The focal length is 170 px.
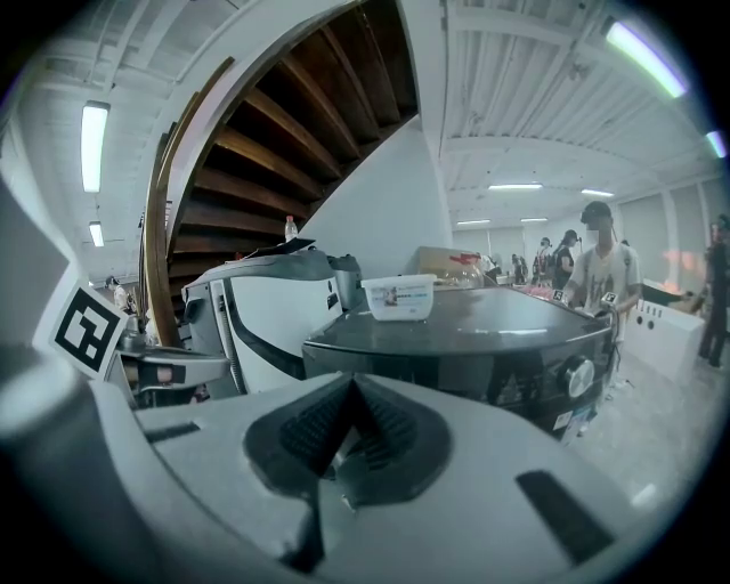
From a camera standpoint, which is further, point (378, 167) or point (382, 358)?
point (378, 167)

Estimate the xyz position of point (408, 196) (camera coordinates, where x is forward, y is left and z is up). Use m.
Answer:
(1.449, -0.456, 0.885)

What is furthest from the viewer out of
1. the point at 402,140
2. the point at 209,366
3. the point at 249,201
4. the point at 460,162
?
the point at 460,162

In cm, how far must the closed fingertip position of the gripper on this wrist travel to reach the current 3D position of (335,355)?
18.8

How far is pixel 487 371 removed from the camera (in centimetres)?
19.0

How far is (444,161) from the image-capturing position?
204.7cm

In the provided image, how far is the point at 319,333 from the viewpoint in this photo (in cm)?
35.8

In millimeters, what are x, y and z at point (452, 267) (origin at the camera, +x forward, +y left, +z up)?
(915, -531, 141)

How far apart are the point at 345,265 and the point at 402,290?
90.7cm

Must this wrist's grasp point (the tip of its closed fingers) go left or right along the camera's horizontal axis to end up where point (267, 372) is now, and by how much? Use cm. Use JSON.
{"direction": "left", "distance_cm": 30.2}

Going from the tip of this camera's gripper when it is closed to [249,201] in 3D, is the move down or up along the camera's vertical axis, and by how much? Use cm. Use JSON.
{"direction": "up", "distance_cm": 70.9}

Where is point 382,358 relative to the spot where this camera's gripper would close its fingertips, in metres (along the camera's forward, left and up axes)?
(0.140, -0.041, -0.047)

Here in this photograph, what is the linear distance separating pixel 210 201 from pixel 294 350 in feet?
3.89

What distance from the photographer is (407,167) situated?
1.38 meters

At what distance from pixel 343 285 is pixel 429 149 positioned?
1.54m

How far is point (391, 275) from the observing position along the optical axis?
1.62m

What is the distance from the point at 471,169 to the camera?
222.8 centimetres

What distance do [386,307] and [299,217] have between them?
157.6cm

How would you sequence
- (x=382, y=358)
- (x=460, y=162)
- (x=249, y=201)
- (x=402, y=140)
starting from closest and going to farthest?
(x=382, y=358)
(x=249, y=201)
(x=402, y=140)
(x=460, y=162)

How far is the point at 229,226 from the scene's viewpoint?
1060mm

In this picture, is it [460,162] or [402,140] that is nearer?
[402,140]

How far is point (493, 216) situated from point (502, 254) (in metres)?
1.11

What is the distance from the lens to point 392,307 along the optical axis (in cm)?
37.1

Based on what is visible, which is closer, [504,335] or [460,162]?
[504,335]

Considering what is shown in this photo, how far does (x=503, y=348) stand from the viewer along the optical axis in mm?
187

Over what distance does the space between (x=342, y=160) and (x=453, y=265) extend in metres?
1.36

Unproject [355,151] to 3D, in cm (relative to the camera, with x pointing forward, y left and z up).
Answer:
(126.4, 3.9, 123.5)
